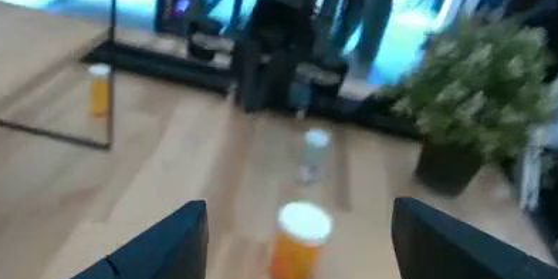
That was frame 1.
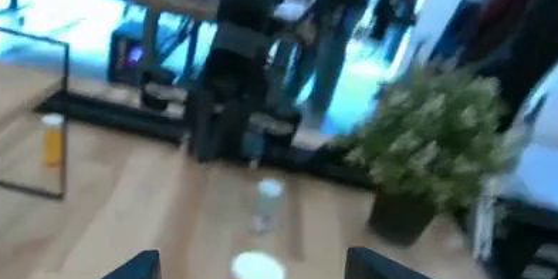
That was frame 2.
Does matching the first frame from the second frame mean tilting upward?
No.

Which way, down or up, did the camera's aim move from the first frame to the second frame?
Up.

